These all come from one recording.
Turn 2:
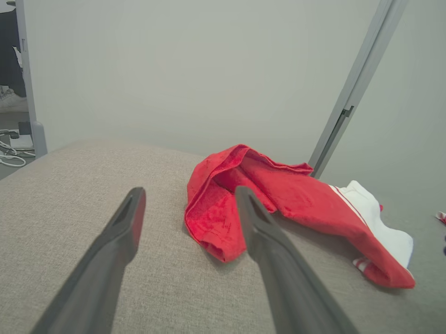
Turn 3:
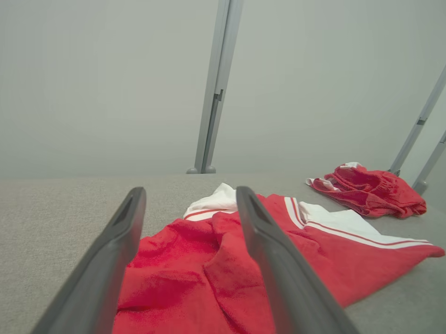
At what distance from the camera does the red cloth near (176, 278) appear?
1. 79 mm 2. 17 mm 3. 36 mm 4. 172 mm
4
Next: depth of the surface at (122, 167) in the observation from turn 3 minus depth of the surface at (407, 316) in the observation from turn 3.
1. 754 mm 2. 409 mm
2
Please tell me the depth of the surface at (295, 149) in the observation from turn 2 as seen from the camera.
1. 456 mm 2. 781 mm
2
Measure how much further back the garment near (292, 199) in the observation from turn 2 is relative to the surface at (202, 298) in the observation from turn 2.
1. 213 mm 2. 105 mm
2
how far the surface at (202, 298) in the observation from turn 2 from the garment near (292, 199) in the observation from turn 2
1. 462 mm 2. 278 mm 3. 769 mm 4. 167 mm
4
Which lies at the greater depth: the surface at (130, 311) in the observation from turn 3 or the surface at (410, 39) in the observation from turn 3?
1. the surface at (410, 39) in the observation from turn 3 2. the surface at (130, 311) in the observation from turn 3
1
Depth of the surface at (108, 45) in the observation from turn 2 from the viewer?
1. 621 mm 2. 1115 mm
1
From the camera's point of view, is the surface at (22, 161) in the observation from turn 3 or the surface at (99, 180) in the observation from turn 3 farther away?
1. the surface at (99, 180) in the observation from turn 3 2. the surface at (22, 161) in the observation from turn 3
2
